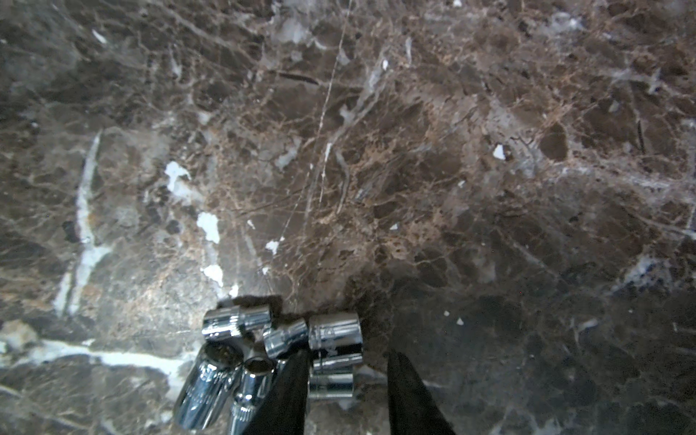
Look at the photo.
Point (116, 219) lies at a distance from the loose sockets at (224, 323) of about 6 centimetres.
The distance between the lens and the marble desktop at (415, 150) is 12 centimetres.
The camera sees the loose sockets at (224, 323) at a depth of 10 centimetres.
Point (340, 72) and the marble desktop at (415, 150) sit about 5 centimetres from each other.
